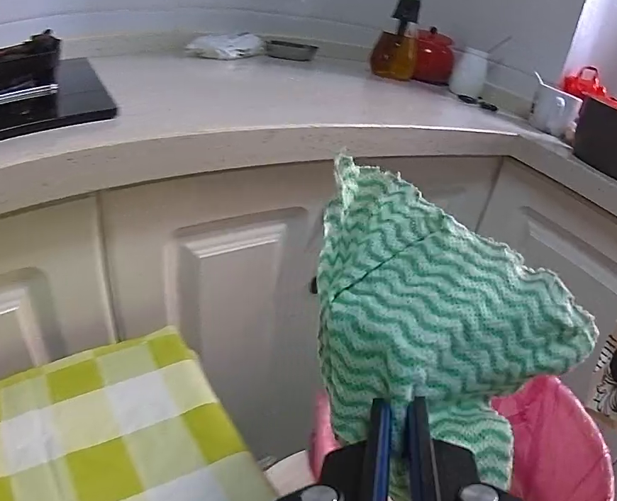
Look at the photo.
Seen from the camera, of the spot at (543, 385) and the spot at (420, 26) the further one is the spot at (420, 26).
Of the spot at (608, 406) and the spot at (101, 188), the one in front from the camera's view is the spot at (608, 406).
A string stretched from the spot at (257, 288) to the spot at (608, 406) would measure 41.9 centimeters.
